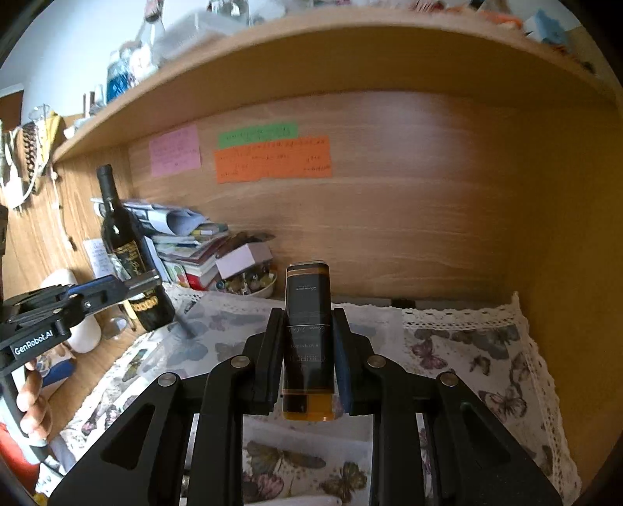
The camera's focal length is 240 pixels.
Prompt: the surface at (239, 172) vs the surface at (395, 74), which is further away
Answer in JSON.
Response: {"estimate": "surface at (239, 172)"}

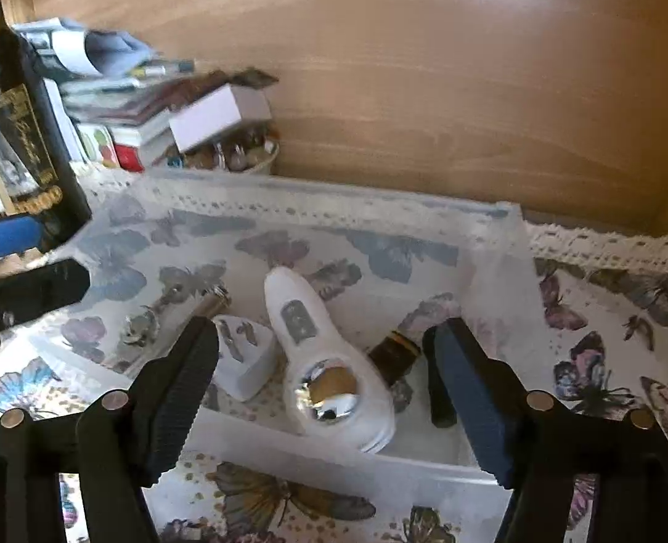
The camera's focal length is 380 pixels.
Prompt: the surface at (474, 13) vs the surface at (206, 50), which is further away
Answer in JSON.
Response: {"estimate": "surface at (206, 50)"}

